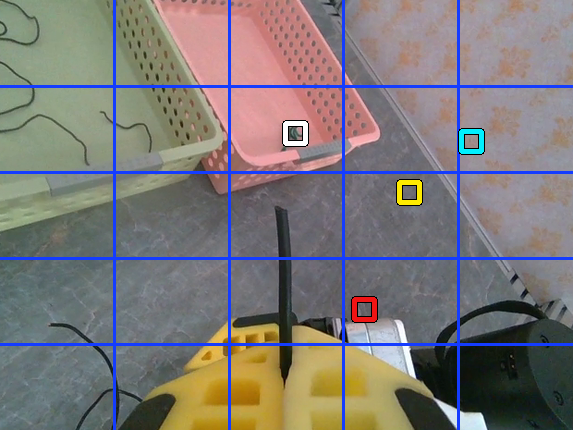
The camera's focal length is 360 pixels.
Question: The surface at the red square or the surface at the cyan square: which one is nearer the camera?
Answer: The surface at the red square is nearer.

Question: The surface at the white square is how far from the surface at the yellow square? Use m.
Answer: About 0.216 m apart.

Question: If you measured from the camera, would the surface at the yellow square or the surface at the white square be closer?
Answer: The surface at the white square sits closer.

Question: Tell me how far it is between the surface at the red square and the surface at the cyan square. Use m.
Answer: Just about 0.431 m.

